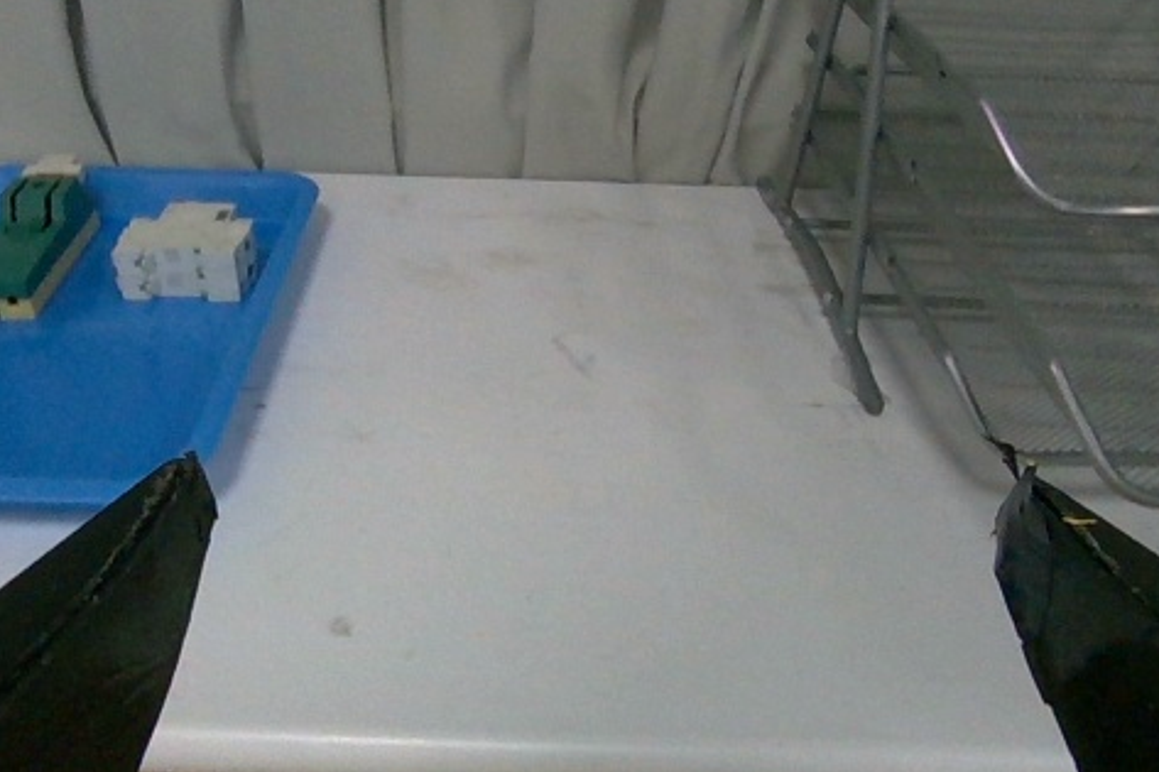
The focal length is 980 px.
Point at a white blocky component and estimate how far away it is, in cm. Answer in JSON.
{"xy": [197, 248], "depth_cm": 59.4}
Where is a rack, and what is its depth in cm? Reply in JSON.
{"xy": [1138, 297], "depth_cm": 64.3}
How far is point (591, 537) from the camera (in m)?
0.453
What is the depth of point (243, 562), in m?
0.432
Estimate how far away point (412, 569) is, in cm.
43.2
